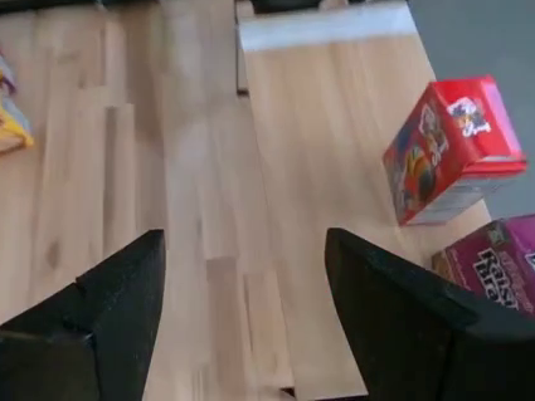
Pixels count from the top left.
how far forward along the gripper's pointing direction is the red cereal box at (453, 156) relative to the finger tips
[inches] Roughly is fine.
~6 in
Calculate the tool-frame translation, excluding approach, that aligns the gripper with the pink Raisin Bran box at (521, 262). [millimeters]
168 mm to the right, 73 mm down
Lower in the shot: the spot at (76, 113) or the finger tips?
The finger tips
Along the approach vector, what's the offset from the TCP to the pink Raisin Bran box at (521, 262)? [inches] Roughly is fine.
~4 in
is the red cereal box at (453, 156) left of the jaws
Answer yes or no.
No
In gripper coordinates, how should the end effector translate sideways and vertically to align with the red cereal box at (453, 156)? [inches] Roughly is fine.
6 in to the right, 1 in down
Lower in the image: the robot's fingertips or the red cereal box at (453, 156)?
The robot's fingertips
